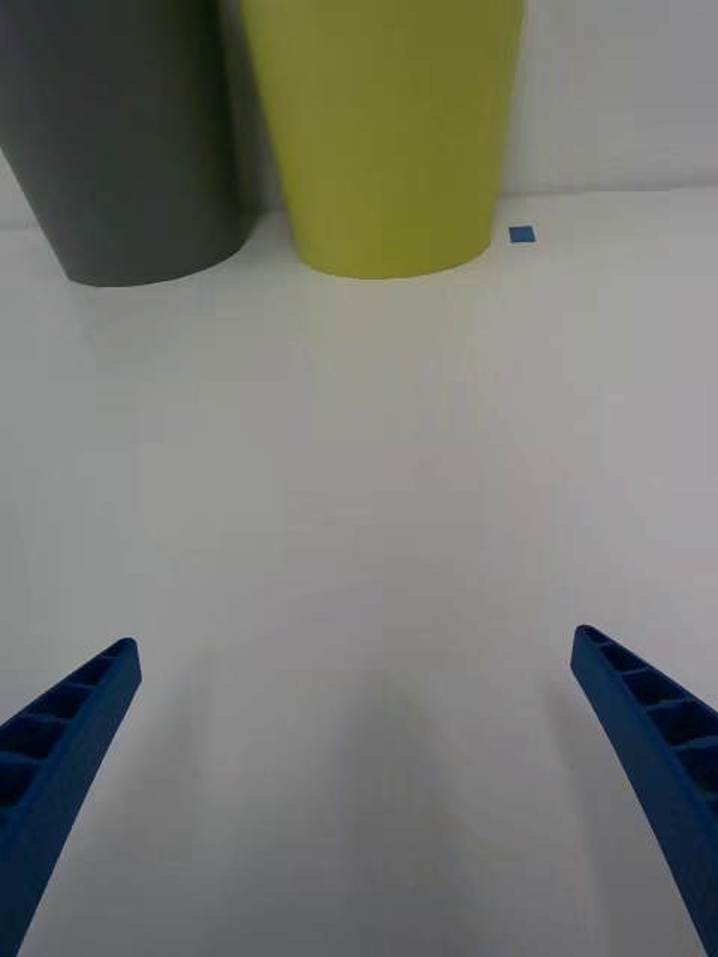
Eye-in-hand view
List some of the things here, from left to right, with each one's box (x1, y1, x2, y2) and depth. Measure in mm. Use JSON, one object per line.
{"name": "dark gray bin", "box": [0, 0, 244, 286], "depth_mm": 383}
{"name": "yellow-green bin", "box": [239, 0, 524, 278], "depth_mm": 351}
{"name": "small blue square", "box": [509, 226, 536, 244], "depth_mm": 474}

